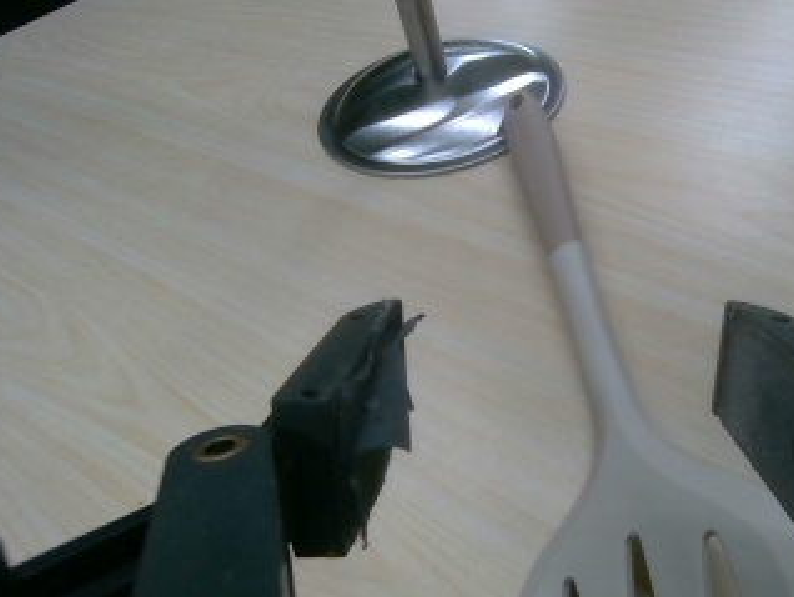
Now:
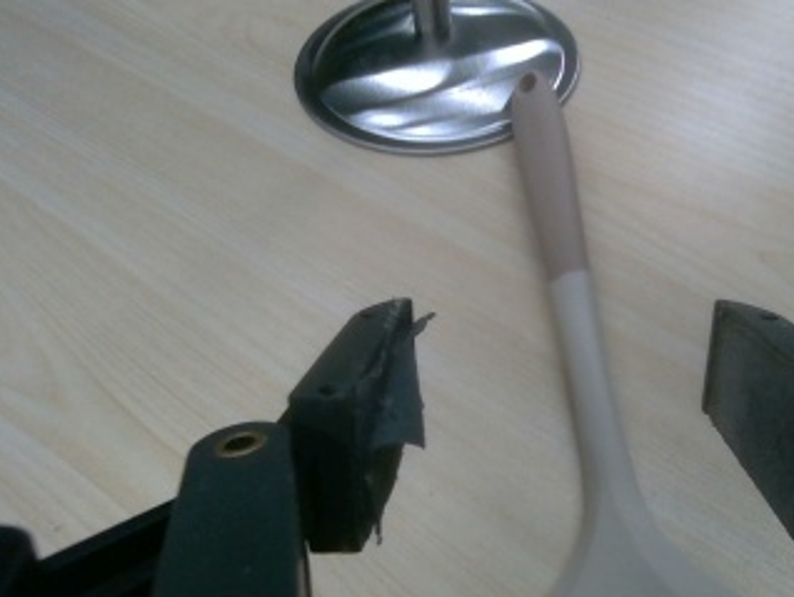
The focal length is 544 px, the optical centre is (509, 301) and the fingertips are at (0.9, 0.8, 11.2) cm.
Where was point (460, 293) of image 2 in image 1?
[471, 280]
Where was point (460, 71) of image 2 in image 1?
[461, 106]
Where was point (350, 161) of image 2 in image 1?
[370, 188]
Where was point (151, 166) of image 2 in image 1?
[204, 215]
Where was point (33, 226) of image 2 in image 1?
[112, 273]
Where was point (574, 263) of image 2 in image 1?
[568, 237]
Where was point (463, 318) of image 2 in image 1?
[474, 299]
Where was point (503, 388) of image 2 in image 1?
[514, 350]
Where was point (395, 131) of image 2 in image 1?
[406, 160]
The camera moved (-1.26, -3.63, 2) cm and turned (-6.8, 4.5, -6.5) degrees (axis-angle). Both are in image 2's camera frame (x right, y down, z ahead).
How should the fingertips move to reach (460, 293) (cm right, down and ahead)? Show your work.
Same point in image 1: (471, 280)
Lens distortion: small
Without the rotation = (471, 280) rotated by (6.8, -4.5, 6.5) degrees = (433, 208)
Disparity in y = 208 − 293 = -85 px
Pixels from centre = 208 − 301 = -93 px
Depth = (focal length × move down − pixels from centre × move ahead) / disparity = (544 × (-3.63) − (-93) × 2) / (-85) = (-1974.72 − (-186)) / (-85) = -1788.72 / (-85) = 21.0 cm
Right of the camera = (x − centre x) × depth / focal length = (460 − 509) × 21.0 / 544 = -1.9 cm
Down from the camera = (y − centre y) × depth / focal length = (293 − 301) × 21.0 / 544 = -0.3 cm
Offset = (right, down, depth) − fingertips = (-1.9, -0.3, 21.0) − (0.9, 0.8, 11.2) = (-2.8, -1.1, 9.8) cm
Between the fingers? no
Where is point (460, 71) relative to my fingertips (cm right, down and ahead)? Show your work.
Same point in image 1: (461, 106)
Lens distortion: small
Without the rotation = (461, 106) rotated by (6.8, -4.5, 6.5) degrees = (442, 20)
Disparity in y = 20 − 71 = -51 px
Pixels from centre = 20 − 301 = -281 px
Depth = (focal length × move down − pixels from centre × move ahead) / disparity = (544 × (-3.63) − (-281) × 2) / (-51) = (-1974.72 − (-562)) / (-51) = -1412.72 / (-51) = 27.7 cm
Right of the camera = (x − centre x) × depth / focal length = (460 − 509) × 27.7 / 544 = -2.5 cm
Down from the camera = (y − centre y) × depth / focal length = (71 − 301) × 27.7 / 544 = -11.7 cm
Offset = (right, down, depth) − fingertips = (-2.5, -11.7, 27.7) − (0.9, 0.8, 11.2) = (-3.4, -12.5, 16.5) cm
Between the fingers? no
